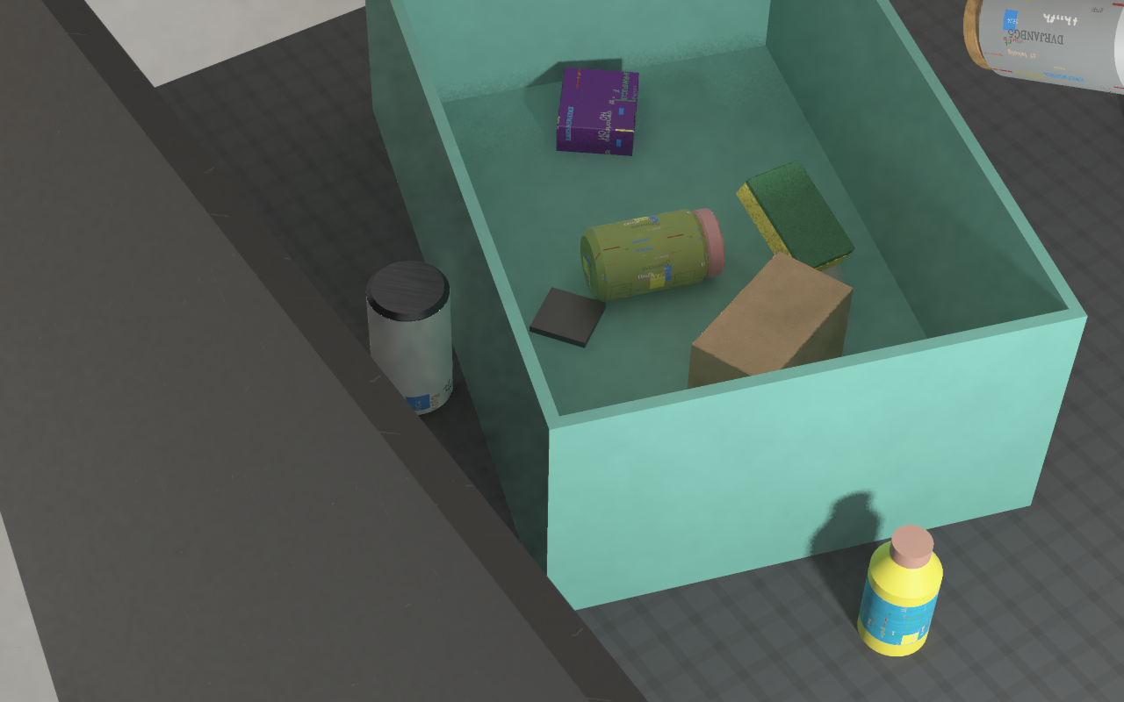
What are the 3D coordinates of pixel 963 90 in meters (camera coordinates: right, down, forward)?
(0.386, -0.250, 1.961)

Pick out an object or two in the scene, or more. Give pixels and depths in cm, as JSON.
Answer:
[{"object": "sponge", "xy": [795, 217], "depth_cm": 171.3}, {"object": "jar", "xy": [652, 254], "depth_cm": 172.3}]

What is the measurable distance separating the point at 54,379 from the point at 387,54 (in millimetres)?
409

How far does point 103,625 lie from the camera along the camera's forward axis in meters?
1.913

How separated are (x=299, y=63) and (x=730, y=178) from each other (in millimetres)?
437

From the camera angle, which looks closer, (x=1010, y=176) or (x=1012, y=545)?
(x=1012, y=545)

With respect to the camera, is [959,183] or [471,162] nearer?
[959,183]

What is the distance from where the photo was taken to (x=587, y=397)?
1.689 m

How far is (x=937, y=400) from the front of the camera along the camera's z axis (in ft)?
4.868

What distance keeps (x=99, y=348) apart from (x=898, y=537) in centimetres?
57.7

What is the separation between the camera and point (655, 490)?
1466 millimetres

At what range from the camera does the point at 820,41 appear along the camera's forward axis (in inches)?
72.74

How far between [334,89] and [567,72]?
8.87 inches

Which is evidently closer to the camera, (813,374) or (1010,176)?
(813,374)

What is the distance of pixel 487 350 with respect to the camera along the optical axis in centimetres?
156.3

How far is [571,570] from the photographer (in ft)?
4.952

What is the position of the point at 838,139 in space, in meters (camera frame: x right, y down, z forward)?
(0.251, -0.192, 1.854)

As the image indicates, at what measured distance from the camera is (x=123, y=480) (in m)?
1.516
